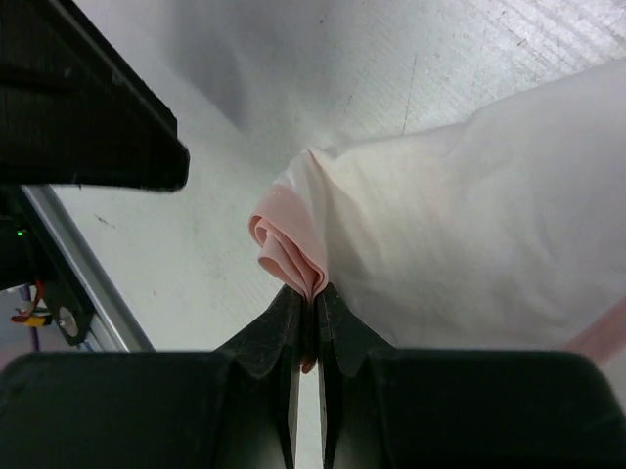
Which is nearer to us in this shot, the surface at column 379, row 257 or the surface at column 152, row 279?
the surface at column 379, row 257
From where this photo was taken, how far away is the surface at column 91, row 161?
9.9 cm
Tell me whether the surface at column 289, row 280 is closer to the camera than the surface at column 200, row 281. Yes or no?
yes
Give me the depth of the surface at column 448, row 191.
12.2 cm
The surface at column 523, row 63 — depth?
10.8 cm
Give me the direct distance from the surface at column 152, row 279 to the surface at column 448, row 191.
20.9 cm
